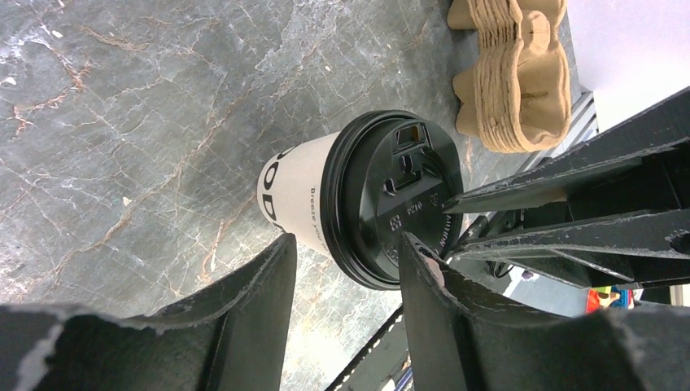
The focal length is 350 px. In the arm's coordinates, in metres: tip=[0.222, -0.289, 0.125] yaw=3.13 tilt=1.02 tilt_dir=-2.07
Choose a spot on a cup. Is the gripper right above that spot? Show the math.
Cup: pixel (355, 187)
Where the gripper would land: (342, 239)
Gap right in the picture ≈ 0.003 m
Gap up in the picture ≈ 0.022 m
Picture right, in the arm's axes = (cos(yaw), sin(yaw)) = (cos(3.13), sin(3.13)) = (-1.000, 0.012)
Picture up, in the arm's axes = (-sin(yaw), cos(yaw)) = (-0.012, -1.000)
Move = gap right × picture right + gap up × picture up = 0.003 × (-1.000, 0.012) + 0.022 × (-0.012, -1.000) = (-0.003, -0.022) m
Target = tip + move = (0.222, -0.289) + (-0.003, -0.022) = (0.219, -0.311) m
Distance to move = √((-0.003)² + (-0.022)²) = 0.022 m
Lined up (within 0.02 m)? 0.022 ≥ 0.02, so no
